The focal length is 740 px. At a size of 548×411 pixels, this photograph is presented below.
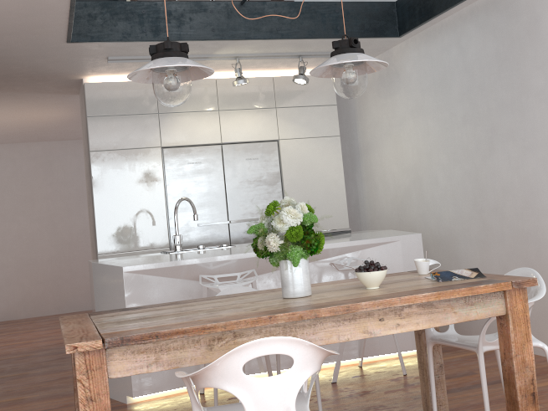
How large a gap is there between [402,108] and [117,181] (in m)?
2.62

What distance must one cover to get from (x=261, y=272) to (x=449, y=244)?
5.71ft

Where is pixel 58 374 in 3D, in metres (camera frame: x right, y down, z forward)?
(-1.73, 1.35, 6.11)

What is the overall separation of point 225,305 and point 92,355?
0.74 m

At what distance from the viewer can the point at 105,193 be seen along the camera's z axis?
6.63 m

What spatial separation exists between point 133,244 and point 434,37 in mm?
3158

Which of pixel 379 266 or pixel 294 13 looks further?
pixel 294 13

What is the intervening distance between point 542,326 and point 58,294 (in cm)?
773

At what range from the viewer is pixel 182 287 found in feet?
16.2

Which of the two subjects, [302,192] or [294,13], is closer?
[294,13]

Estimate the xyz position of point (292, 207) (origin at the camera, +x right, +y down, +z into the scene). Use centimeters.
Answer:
(8, 1, 325)

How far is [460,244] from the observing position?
581 cm

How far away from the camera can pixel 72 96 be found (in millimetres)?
7574

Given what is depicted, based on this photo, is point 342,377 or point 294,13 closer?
point 342,377

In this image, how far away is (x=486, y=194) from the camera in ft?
17.7

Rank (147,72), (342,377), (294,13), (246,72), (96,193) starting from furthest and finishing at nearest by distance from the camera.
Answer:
(246,72)
(96,193)
(294,13)
(342,377)
(147,72)

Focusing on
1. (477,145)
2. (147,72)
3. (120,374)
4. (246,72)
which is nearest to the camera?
(120,374)

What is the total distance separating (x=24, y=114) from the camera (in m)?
8.38

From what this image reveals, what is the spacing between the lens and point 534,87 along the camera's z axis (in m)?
4.75

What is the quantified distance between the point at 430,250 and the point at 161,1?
2997mm

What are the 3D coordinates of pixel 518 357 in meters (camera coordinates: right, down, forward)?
(1.02, 0.63, 3.10)

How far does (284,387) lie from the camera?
2.48 meters

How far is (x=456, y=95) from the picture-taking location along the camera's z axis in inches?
223
